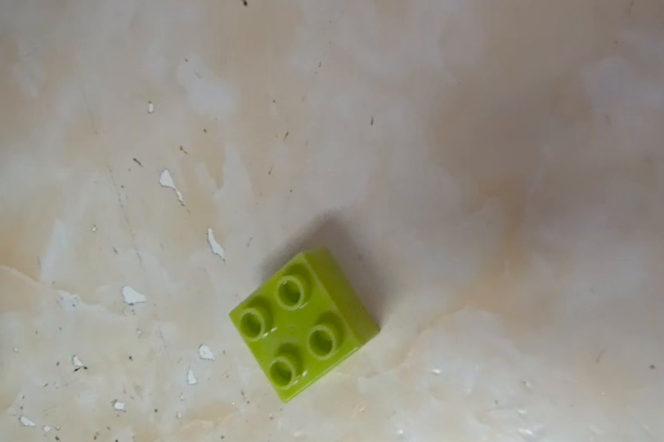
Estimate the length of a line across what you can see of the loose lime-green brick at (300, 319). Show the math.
Real size: about 3.1 cm
Endpoints: (269, 278), (335, 366)
Size in the image = sqrt((335 - 269)^2 + (366 - 278)^2) = 110 px
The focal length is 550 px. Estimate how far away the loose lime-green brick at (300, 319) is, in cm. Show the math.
Depth = focal length * real size / size in the image = 550 * 3.1 / 110 = 15.5 cm
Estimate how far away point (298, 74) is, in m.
0.175
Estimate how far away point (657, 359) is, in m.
0.152
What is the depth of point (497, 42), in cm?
15.6
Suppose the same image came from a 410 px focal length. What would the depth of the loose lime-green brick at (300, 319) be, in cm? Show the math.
Depth = focal length * real size / size in the image = 410 * 3.1 / 110 = 11.6 cm
